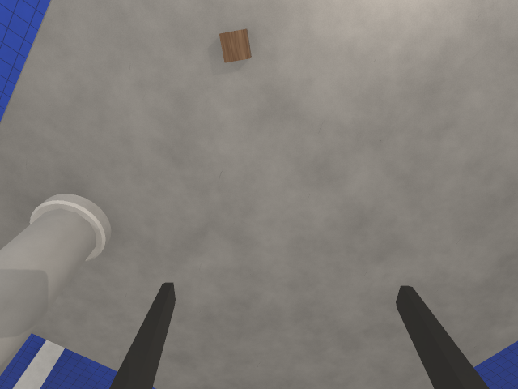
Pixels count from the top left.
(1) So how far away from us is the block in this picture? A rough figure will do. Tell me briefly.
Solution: That's 30 cm.
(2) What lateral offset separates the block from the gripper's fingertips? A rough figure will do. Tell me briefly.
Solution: 3 cm to the left, more or less.
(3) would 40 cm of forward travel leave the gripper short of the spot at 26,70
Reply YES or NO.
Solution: NO.
